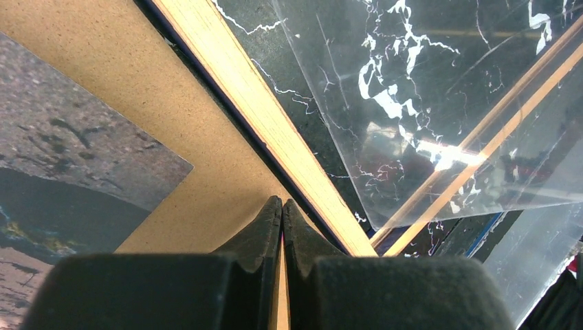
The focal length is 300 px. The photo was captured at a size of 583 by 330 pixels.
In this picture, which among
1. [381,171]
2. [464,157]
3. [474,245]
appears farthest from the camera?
[474,245]

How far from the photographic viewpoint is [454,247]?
32.2 centimetres

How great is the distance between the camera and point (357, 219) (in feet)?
0.70

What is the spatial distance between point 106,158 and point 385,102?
6.08 inches

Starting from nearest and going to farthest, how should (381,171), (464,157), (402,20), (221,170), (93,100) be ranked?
(93,100) → (221,170) → (402,20) → (381,171) → (464,157)

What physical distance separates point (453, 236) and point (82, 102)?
336mm

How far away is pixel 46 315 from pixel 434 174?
0.26 metres

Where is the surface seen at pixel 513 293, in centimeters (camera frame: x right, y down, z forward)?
(40.5, 22.4, 52.1)

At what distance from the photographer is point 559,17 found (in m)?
0.25

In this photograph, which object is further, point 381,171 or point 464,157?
point 464,157

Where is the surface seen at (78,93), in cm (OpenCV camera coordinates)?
(-7.1, -2.5, 10.0)

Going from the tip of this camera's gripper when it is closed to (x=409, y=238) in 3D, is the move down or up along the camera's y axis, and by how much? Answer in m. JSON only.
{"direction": "down", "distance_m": 0.044}

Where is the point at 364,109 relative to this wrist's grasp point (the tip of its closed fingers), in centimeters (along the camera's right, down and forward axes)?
(5.0, -5.3, 3.0)

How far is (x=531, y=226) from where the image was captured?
424 millimetres

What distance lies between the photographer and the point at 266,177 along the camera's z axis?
0.16 metres

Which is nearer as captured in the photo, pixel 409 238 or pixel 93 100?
pixel 93 100

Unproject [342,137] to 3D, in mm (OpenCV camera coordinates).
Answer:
(33, -18, 178)

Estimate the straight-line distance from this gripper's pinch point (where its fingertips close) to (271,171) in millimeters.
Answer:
19

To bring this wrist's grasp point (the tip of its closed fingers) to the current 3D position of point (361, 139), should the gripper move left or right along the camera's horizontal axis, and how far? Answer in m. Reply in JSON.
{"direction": "right", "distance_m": 0.050}

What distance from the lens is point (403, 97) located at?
193 mm

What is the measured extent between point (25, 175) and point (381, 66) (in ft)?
0.57

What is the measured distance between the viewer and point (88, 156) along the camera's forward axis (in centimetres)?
11.0

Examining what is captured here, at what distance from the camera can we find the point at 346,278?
0.106ft

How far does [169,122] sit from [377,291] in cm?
11.3

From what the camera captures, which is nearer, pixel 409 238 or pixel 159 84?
pixel 159 84

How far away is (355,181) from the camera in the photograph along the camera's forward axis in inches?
7.83

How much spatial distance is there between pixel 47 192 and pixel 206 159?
0.06 meters
